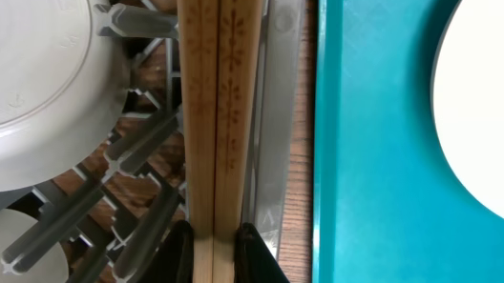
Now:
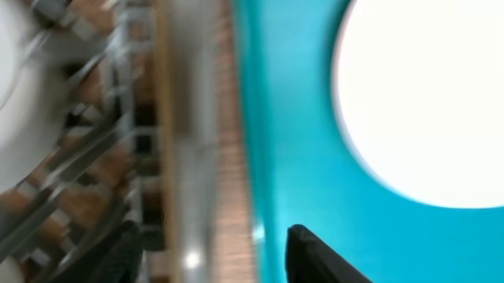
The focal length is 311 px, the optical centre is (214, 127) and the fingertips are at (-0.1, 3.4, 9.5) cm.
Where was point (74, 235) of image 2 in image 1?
[121, 224]
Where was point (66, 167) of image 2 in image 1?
[127, 156]
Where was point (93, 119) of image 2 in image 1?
[155, 103]
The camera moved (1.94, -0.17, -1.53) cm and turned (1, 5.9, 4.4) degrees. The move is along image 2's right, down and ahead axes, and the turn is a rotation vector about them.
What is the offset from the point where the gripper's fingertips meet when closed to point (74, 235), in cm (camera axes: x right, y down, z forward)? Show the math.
In image 1: (121, 224)
Lens distortion: small
Without the rotation = (121, 224) rotated by (-1, -5.9, -4.4) degrees = (93, 242)
Shift in x = 93 - 74 = 19 px
Pixels from centre = 93 - 214 = -121 px
Depth = (focal length * move right - pixels from centre * move ahead) / shift = (311 * 1.94 - (-121) * (-1.53)) / 19 = (603.34 - 185.13) / 19 = 418.21 / 19 = 22.0 cm
Right of the camera = (x - centre x) * depth / focal length = (74 - 214) * 22.0 / 311 = -9.9 cm
Down from the camera = (y - centre y) * depth / focal length = (235 - 127) * 22.0 / 311 = 7.6 cm
From the fingertips = (right, down, depth) - fingertips = (-9.9, 7.6, 22.0) - (-0.1, 3.4, 9.5) = (-9.8, 4.2, 12.5) cm
Between the fingers? no
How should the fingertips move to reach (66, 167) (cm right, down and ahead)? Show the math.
In image 1: (127, 156)
Lens distortion: small
Without the rotation = (127, 156) rotated by (-1, -5.9, -4.4) degrees = (94, 171)
Shift in x = 94 - 66 = 28 px
Pixels from centre = 94 - 214 = -120 px
Depth = (focal length * move right - pixels from centre * move ahead) / shift = (311 * 1.94 - (-120) * (-1.53)) / 28 = (603.34 - 183.6) / 28 = 419.74 / 28 = 15.0 cm
Right of the camera = (x - centre x) * depth / focal length = (66 - 214) * 15.0 / 311 = -7.1 cm
Down from the camera = (y - centre y) * depth / focal length = (167 - 127) * 15.0 / 311 = 1.9 cm
From the fingertips = (right, down, depth) - fingertips = (-7.1, 1.9, 15.0) - (-0.1, 3.4, 9.5) = (-7.0, -1.5, 5.5) cm
Between the fingers? no
